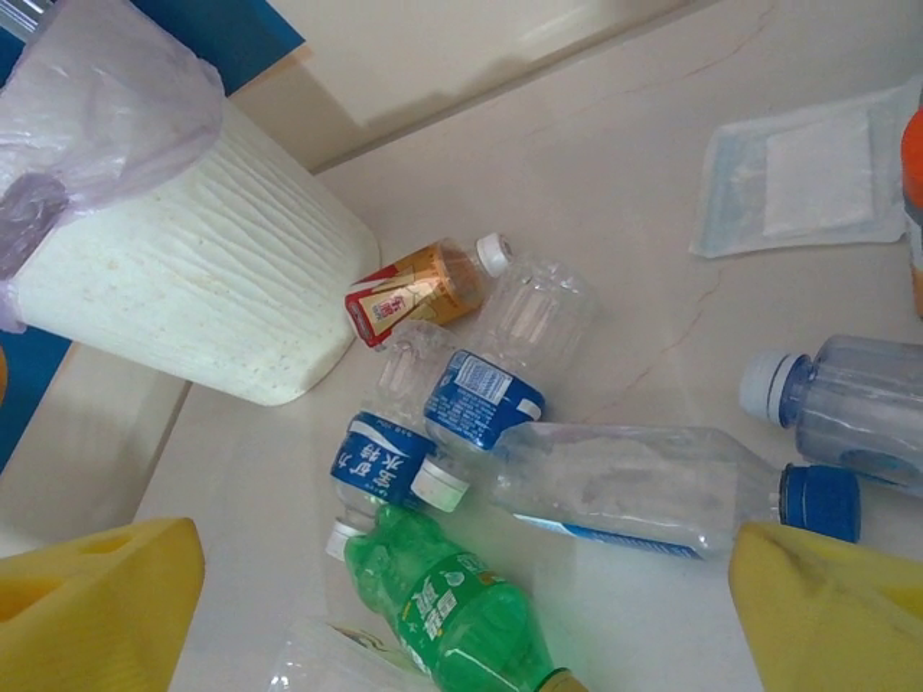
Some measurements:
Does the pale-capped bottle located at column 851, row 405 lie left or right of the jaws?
right
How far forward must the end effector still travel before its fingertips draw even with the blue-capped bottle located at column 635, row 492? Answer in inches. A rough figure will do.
5 inches
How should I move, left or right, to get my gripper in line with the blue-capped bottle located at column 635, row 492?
right
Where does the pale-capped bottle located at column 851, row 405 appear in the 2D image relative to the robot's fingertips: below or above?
above
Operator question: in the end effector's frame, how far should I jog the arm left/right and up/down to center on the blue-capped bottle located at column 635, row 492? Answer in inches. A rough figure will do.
right by 3 inches and down by 4 inches
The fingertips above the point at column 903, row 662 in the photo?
yes
